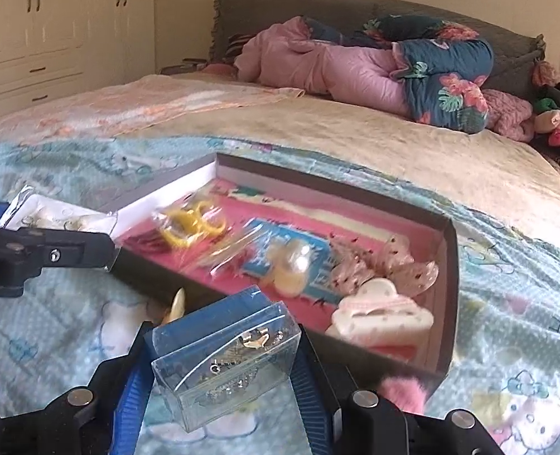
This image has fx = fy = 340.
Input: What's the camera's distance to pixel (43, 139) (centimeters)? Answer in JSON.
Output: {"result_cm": 61}
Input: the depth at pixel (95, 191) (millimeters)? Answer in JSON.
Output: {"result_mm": 382}
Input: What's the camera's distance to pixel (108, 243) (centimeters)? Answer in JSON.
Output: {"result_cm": 15}
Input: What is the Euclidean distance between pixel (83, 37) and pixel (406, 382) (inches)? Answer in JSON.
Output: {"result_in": 106}
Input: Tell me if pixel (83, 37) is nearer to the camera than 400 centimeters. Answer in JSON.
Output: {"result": true}
